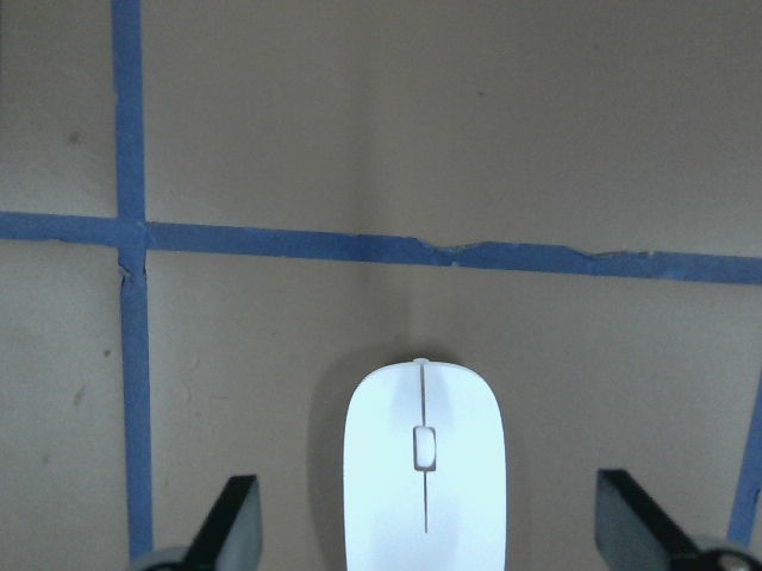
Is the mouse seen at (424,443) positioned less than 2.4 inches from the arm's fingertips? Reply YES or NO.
YES.
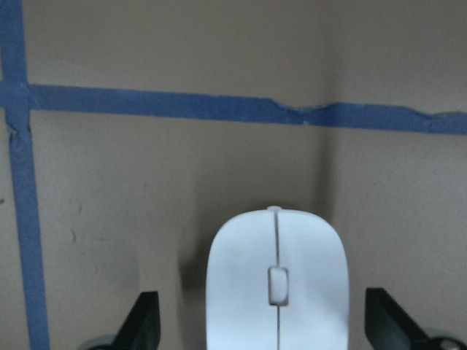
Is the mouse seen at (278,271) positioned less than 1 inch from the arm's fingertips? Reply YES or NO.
NO.
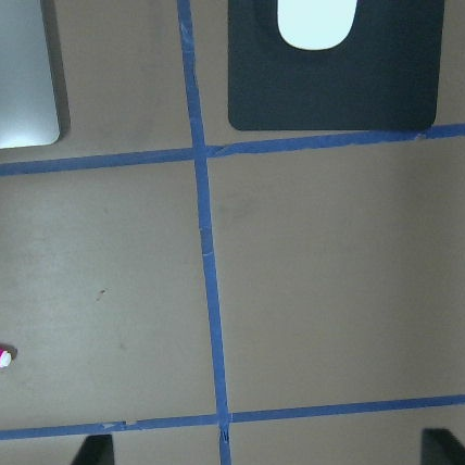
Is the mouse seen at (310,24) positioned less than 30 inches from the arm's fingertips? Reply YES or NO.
YES.
